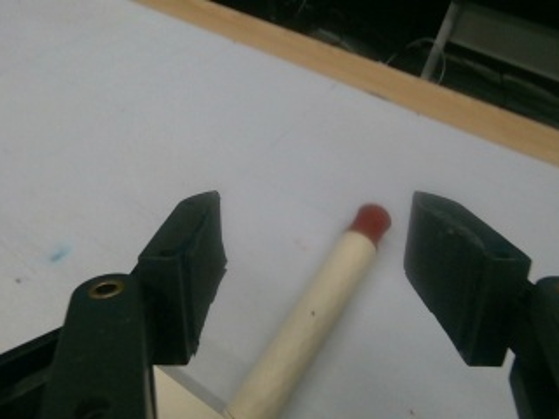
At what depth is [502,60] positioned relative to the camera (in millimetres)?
1388

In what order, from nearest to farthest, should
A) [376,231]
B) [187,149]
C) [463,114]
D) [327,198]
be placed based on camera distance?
[376,231] < [327,198] < [187,149] < [463,114]

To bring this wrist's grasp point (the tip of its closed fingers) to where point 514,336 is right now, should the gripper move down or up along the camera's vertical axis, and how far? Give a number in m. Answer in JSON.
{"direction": "down", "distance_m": 0.018}

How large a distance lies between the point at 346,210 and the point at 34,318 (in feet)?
0.616

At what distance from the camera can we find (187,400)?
0.150 metres

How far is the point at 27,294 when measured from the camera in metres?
0.197

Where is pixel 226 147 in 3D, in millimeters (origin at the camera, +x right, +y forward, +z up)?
(-40, 285, 46)

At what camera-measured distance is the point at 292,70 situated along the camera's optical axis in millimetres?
364

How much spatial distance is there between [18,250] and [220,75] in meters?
0.219

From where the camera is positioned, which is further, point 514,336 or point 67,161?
point 67,161

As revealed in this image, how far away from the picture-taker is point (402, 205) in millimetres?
263

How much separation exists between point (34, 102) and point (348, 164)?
0.253 meters

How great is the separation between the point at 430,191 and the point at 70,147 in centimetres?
26.0

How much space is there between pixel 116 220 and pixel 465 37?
1.562 metres

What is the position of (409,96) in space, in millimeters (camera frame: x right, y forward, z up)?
(132, 380, 114)

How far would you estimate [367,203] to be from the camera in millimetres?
261

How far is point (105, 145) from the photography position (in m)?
0.275

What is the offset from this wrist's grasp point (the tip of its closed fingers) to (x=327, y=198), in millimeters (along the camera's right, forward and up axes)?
(23, 148, 14)

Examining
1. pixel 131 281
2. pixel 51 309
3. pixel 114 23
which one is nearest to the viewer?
pixel 131 281

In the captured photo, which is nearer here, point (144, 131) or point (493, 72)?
point (144, 131)

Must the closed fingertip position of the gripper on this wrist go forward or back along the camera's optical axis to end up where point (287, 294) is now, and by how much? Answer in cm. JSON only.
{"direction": "forward", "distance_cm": 9.9}

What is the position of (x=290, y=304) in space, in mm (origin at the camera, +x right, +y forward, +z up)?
(6, 207, -52)

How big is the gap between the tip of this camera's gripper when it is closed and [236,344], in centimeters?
10.4

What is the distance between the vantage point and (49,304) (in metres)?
0.195

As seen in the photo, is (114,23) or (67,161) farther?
(114,23)

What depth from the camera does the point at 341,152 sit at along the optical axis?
0.292 metres
